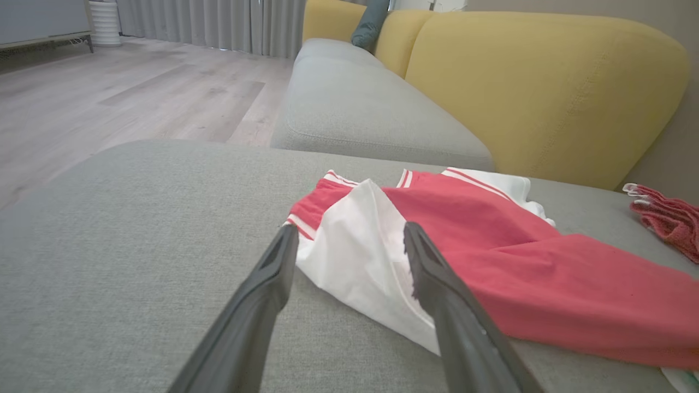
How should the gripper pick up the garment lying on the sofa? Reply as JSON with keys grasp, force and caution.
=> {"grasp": "pinch a raised fold between the fingertips", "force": "light", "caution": "lift slowly so it doesn't snag or drag on the seat"}
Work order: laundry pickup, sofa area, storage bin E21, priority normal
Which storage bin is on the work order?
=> E21
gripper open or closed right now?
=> Open
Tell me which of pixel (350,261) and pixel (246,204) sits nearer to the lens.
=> pixel (350,261)
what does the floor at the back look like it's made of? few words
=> Wood or wood-look planks
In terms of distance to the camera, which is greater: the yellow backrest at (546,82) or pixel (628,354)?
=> yellow backrest at (546,82)
